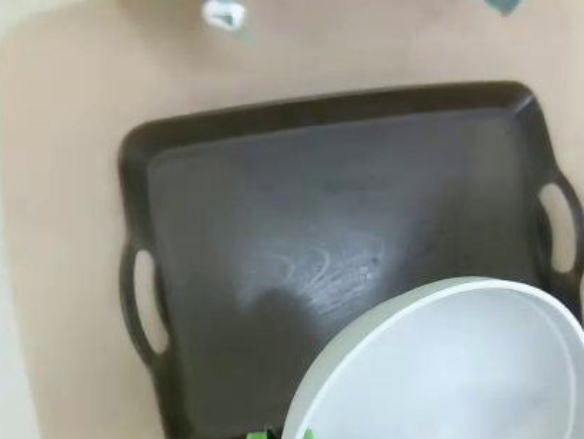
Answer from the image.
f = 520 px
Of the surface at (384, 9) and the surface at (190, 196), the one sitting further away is the surface at (384, 9).
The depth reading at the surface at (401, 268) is 46.6 cm.
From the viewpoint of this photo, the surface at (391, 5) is 50.6 cm away.
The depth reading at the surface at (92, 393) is 38.4 cm.
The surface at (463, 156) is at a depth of 50.1 cm.
